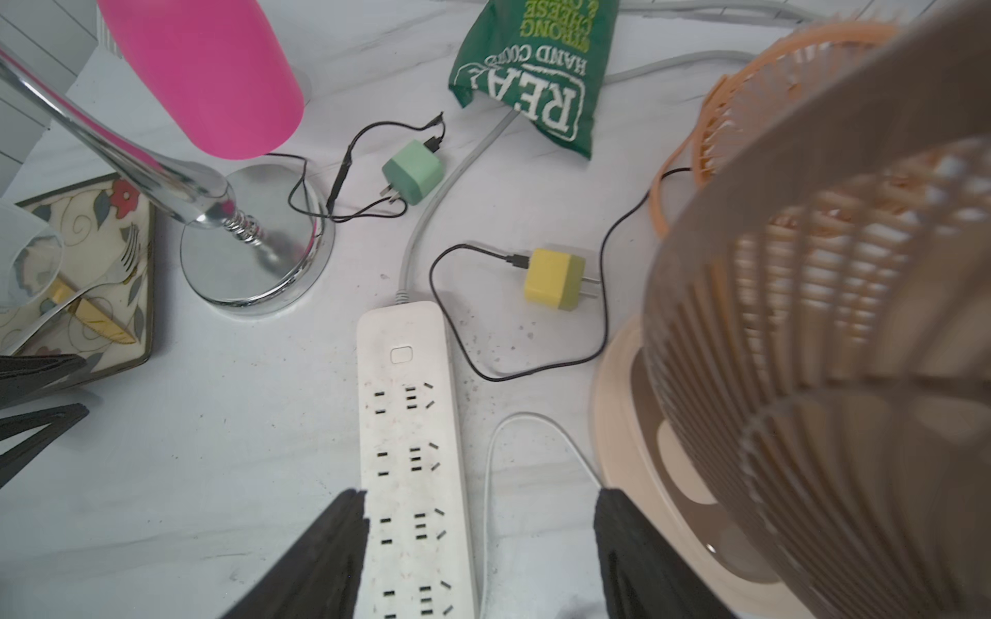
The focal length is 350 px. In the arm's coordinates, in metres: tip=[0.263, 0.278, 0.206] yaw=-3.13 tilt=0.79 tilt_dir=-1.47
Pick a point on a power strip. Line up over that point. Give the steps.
Power strip: at (418, 574)
Spot straight below the gripper: (510, 460)
Error right in the image ≈ -0.066 m
Error up in the image ≈ -0.070 m
Image right, in the arm's axes = (cos(yaw), sin(yaw)) = (cos(-3.13), sin(-3.13)) = (-1.000, -0.012)
Image up, in the arm's axes = (-sin(yaw), cos(yaw)) = (0.012, -1.000)
Move = error right × image right + error up × image up = -0.066 × (-1.000, -0.012) + (-0.070) × (0.012, -1.000) = (0.065, 0.071) m
Goal = tip + move = (0.263, 0.278) + (0.065, 0.071) = (0.328, 0.349) m
Distance to move = √(0.065² + 0.071²) = 0.096 m
Lined up before moving (within 0.02 m)? 0.096 ≥ 0.02, so no
